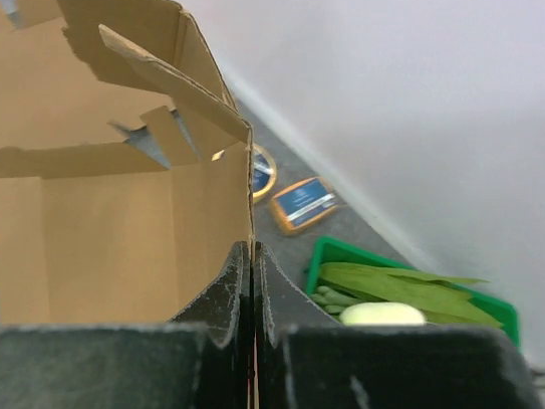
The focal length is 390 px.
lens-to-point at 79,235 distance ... 39.0cm.
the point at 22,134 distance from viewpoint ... 60.1cm.
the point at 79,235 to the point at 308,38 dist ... 45.5cm.
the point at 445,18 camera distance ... 48.7cm.
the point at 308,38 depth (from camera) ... 62.5cm.
